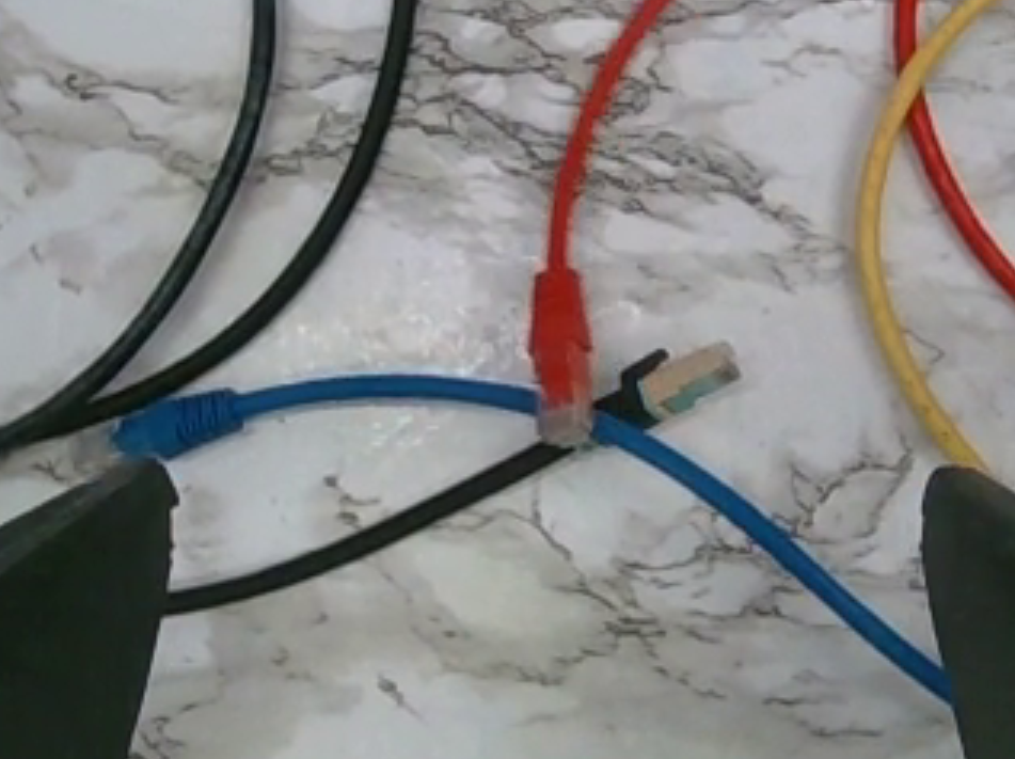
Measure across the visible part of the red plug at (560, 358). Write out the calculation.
Physical size ~ 4.4 cm
Endpoints: (560, 270), (560, 443)
Size in pixels = 443 - 270 = 173 px
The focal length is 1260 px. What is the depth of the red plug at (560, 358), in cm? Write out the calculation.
Distance = focal length * physical size / size in pixels = 1260 * 4.4 / 173 = 32.0 cm
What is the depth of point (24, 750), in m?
0.11
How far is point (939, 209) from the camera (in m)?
0.32
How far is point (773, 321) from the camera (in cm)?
32.2
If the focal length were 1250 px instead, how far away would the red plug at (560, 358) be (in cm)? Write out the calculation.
Distance = focal length * physical size / size in pixels = 1250 * 4.4 / 173 = 31.8 cm
